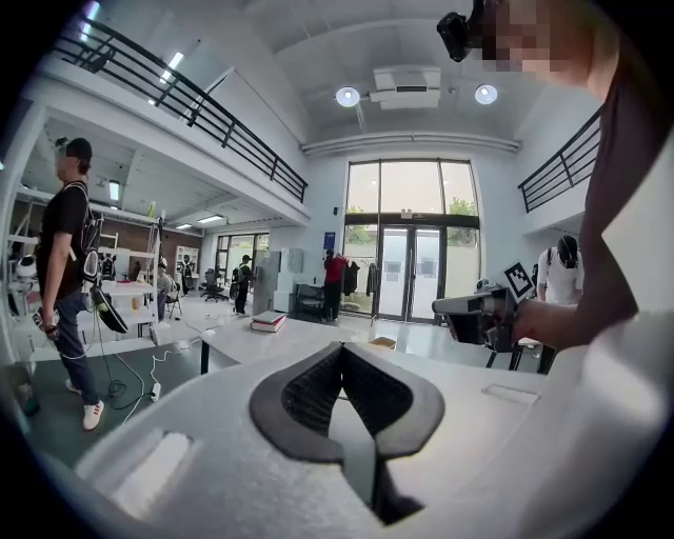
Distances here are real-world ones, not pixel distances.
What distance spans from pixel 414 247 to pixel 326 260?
2142 millimetres

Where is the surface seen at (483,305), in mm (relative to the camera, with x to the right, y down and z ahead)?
(254, 72, 217)

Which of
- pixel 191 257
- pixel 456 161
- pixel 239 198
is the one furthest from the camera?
pixel 191 257

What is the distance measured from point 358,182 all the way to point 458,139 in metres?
2.978

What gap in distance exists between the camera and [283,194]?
3.211 m

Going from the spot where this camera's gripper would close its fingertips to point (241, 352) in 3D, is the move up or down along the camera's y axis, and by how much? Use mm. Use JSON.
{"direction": "down", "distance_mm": 363}

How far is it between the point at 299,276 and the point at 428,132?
4995 millimetres

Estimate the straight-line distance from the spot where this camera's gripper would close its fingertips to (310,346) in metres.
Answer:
0.815

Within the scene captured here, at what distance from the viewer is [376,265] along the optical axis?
3790mm

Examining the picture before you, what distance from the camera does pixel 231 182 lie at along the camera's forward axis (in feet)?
6.745

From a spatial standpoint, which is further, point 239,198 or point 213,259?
point 213,259

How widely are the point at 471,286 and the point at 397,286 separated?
182.6 centimetres

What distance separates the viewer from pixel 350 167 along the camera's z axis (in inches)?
171.47

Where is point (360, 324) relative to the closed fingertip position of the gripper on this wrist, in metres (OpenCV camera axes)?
(0.465, 1.271, 3.247)

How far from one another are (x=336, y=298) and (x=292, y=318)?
1097 millimetres

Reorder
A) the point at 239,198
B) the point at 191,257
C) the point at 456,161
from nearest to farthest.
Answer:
1. the point at 239,198
2. the point at 456,161
3. the point at 191,257

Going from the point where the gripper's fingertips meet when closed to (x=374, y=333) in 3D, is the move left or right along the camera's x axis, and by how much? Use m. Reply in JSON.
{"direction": "right", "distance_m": 0.674}

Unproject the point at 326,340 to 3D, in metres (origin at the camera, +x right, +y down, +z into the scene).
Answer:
(-0.074, 0.459, 0.903)

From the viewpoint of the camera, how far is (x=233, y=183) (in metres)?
2.094

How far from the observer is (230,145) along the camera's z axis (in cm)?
201.1

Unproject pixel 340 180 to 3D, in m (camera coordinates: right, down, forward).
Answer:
(0.040, -2.348, 4.105)

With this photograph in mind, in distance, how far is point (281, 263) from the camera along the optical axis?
398.9cm

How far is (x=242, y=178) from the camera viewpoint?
2.236 metres

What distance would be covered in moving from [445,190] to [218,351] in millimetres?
5011

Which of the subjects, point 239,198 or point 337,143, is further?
point 337,143

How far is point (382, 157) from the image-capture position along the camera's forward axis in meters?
3.943

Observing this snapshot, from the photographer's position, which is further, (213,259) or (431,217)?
(213,259)
